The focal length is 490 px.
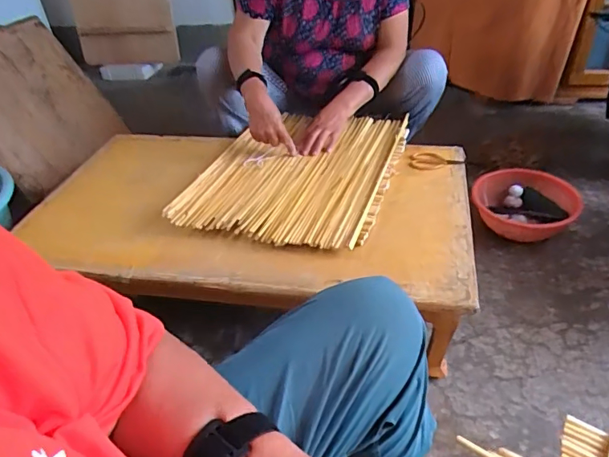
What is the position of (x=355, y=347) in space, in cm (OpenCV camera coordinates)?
(5.0, 11.7, 47.7)

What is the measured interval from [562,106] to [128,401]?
1.98m

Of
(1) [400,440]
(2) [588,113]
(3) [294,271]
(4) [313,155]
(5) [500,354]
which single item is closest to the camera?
(1) [400,440]

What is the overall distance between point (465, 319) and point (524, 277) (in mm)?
214

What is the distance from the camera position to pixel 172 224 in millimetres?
1020

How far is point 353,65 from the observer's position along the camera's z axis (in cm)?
135.8

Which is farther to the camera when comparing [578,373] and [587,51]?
[587,51]

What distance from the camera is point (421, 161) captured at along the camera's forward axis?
1.17 m

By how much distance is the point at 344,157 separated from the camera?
119.2 centimetres

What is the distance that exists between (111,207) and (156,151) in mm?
224

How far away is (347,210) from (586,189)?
87.2 cm

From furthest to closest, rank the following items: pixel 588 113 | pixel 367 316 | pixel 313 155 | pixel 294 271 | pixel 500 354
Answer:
pixel 588 113
pixel 313 155
pixel 500 354
pixel 294 271
pixel 367 316

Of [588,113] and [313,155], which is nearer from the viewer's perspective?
[313,155]

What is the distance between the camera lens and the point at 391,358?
19.04 inches

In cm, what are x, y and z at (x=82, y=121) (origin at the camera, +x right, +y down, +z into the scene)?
(-88.6, -42.5, 197.9)

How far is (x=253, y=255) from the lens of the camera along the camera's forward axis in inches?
37.27

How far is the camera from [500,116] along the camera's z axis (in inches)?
73.95

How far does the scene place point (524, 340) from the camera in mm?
1029

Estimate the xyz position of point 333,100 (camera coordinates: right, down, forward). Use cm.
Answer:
(7.5, -32.8, 126.2)

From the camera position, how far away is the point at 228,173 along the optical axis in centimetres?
114.5

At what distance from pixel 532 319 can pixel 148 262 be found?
84.5 cm

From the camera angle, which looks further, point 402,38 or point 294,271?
point 402,38

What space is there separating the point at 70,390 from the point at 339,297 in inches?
11.95
